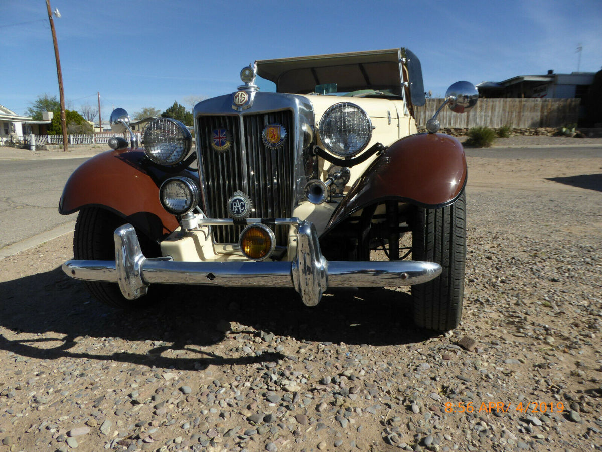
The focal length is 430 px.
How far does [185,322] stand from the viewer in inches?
111

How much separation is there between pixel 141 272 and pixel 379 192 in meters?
1.25

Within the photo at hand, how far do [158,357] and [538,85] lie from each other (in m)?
34.1

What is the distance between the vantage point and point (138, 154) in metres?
3.11

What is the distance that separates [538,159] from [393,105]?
1274cm

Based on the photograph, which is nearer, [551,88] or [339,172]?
[339,172]

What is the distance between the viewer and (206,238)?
263 cm

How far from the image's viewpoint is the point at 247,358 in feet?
7.69

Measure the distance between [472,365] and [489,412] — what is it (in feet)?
1.24

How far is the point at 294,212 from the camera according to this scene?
8.45 feet

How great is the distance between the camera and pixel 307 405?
1.92m

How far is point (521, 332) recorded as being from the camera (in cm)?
248

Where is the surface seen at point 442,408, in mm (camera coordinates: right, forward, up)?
(605, 1846, -780)

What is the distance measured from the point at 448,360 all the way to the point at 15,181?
1157 centimetres

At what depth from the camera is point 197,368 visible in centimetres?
225

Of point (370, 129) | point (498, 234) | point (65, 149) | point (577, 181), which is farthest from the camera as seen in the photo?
point (65, 149)

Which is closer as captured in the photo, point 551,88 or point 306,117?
point 306,117

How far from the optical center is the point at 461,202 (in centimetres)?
229

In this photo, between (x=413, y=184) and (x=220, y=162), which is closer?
(x=413, y=184)

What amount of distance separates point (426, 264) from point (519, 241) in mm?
3035

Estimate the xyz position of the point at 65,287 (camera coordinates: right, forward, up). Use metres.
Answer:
(-1.96, 3.59, -0.51)

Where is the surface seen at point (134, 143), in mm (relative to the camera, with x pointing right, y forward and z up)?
(-1332, 3439, 659)

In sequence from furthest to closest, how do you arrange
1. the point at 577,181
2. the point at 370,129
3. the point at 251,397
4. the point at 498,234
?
the point at 577,181, the point at 498,234, the point at 370,129, the point at 251,397
